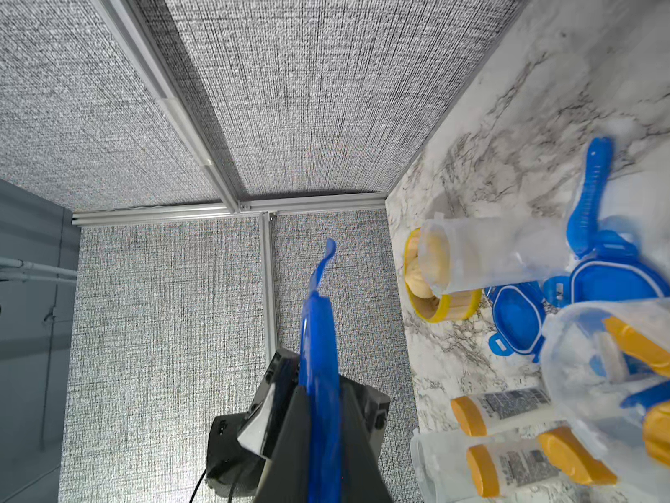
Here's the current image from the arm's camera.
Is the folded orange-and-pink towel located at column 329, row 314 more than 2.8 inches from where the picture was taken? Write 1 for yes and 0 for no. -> not found
Do you see a blue clip lid anywhere? Write 1 for yes and 0 for no. -> 1
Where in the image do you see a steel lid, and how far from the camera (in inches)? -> can't see any steel lid
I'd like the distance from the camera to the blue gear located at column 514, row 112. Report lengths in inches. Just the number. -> not in this picture
Can you estimate how far the point at column 504, row 310 is from the point at column 482, row 257? Report lengths in inches. Just the number. -> 6.9
Which is closer to where the photo was taken from, the point at column 277, row 223 or the point at column 523, row 412? -> point at column 523, row 412
